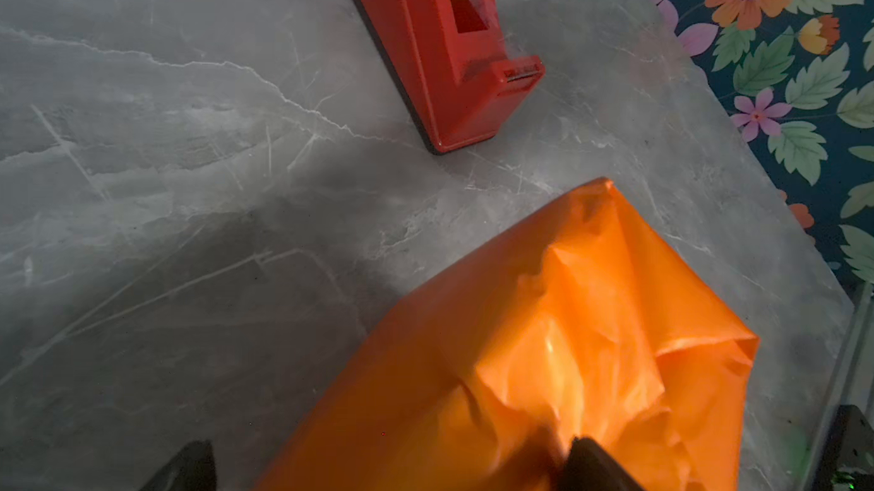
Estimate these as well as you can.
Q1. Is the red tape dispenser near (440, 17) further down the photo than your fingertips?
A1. no

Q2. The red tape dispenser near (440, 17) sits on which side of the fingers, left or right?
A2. right

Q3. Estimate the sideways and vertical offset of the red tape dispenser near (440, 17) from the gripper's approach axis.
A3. right by 2.4 cm and up by 7.6 cm

